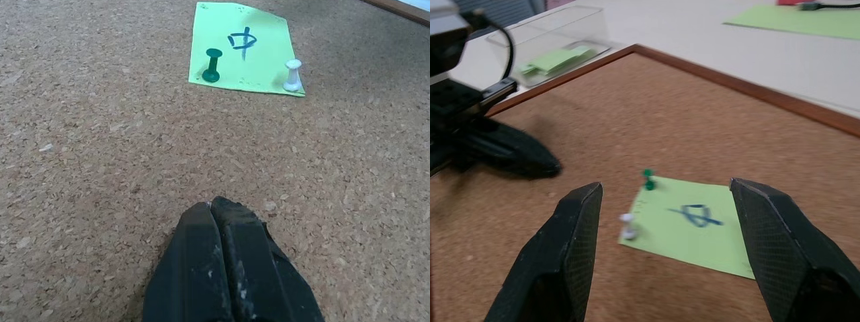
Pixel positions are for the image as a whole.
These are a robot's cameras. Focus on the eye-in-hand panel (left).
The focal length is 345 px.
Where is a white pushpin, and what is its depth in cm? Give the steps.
Location: (291, 76)
Endpoints: (293, 59), (293, 91)
Size in the image = 91 - 59 = 32 px
Real size ≈ 1.4 cm
Distance = focal length · real size / size in the image = 345 · 1.4 / 32 = 15.1 cm
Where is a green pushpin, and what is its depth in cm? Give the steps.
Location: (212, 65)
Endpoints: (209, 82), (213, 49)
Size in the image = √((213 - 209)² + (82 - 49)²) = 33 px
Real size ≈ 1.4 cm
Distance = focal length · real size / size in the image = 345 · 1.4 / 33 = 14.6 cm
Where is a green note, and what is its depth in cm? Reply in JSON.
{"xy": [241, 47], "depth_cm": 17.0}
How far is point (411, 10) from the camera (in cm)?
22.3
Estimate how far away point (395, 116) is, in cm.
15.1
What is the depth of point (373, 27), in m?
0.206
